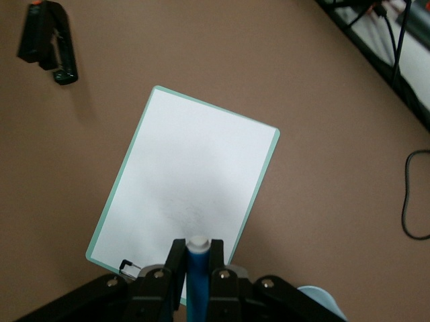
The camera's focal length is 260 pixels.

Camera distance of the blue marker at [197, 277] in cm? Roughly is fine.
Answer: 15 cm
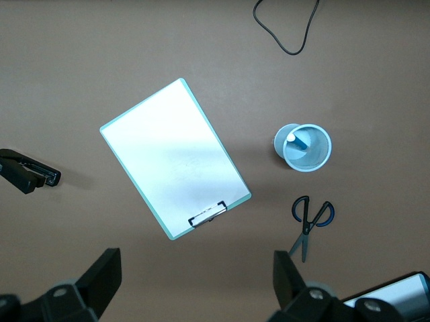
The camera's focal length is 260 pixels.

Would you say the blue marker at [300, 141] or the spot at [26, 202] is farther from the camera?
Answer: the spot at [26, 202]
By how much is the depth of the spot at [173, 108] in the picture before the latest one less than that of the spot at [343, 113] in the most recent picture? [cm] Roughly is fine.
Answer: 13 cm
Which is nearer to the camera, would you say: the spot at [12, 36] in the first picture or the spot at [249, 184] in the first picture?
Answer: the spot at [249, 184] in the first picture
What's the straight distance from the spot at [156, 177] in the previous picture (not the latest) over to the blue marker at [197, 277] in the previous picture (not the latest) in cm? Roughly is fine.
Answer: 29 cm
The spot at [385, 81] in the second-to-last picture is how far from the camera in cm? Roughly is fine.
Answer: 41 cm
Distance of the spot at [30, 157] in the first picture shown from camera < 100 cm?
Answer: yes
